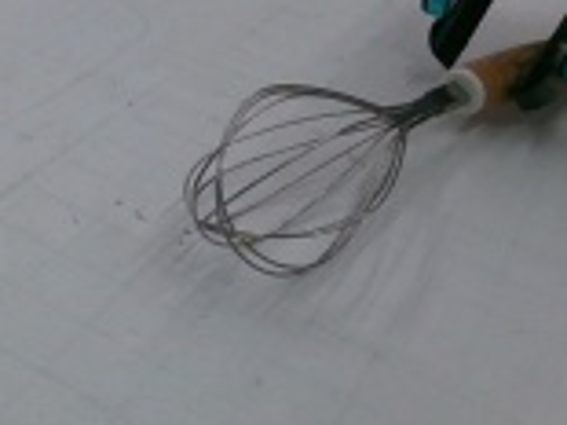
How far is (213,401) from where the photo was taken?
201 mm

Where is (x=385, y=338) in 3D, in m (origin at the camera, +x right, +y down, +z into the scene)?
(0.029, 0.037, 0.234)

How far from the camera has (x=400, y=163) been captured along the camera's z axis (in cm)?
31.3

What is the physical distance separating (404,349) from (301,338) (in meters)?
0.030

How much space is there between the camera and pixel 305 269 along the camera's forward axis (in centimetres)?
25.1

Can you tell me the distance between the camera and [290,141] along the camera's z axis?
12.20 inches

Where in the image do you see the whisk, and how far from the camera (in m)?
(298,177), 0.291 m

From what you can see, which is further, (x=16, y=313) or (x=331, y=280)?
(x=331, y=280)

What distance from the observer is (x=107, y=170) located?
270mm

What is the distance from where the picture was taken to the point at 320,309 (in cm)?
23.7

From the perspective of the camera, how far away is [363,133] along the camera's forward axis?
1.066 feet

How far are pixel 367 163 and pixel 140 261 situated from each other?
10.9 cm

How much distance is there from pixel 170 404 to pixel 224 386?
0.016 metres

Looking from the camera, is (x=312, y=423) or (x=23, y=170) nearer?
(x=312, y=423)

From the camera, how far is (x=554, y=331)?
252 mm

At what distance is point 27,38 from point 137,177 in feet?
0.347

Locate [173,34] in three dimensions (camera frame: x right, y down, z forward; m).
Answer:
(-0.050, -0.080, 0.362)

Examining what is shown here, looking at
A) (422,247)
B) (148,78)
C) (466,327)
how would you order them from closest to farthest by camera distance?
(466,327)
(422,247)
(148,78)
